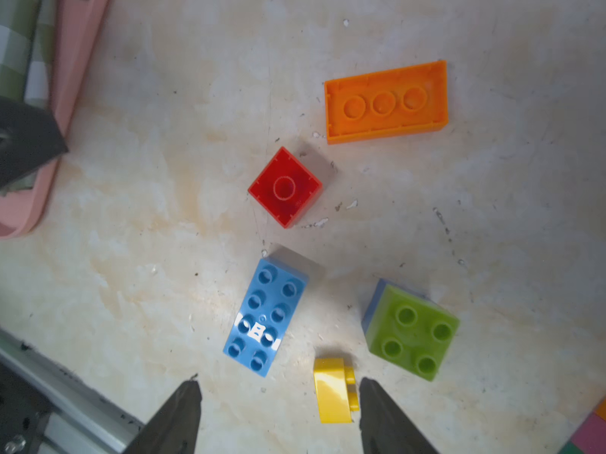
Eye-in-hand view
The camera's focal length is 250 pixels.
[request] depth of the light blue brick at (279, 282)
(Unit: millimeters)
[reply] 154 millimeters
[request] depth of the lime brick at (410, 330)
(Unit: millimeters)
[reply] 122 millimeters
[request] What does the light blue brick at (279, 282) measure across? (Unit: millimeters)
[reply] 31 millimeters
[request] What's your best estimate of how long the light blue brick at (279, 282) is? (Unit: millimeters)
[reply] 66 millimeters
